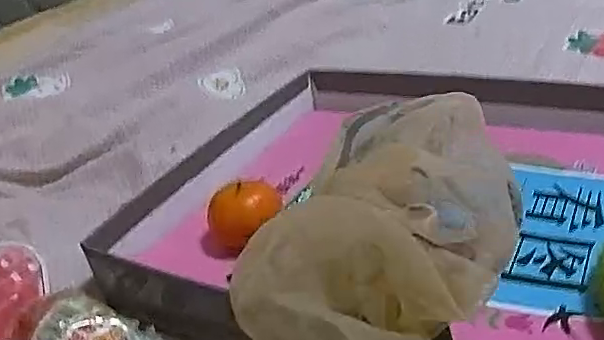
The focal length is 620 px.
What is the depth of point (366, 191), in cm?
11.3
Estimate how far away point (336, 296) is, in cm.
9.4
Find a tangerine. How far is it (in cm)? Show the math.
Position in the image: (240, 205)
Endpoints: (212, 236), (266, 182)
Size in pixels = √((266 - 212)² + (236 - 182)²) = 76 px
Physical size ≈ 3.8 cm
Distance = focal length · physical size / size in pixels = 620 · 3.8 / 76 = 31.0 cm
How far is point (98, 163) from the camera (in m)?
0.404
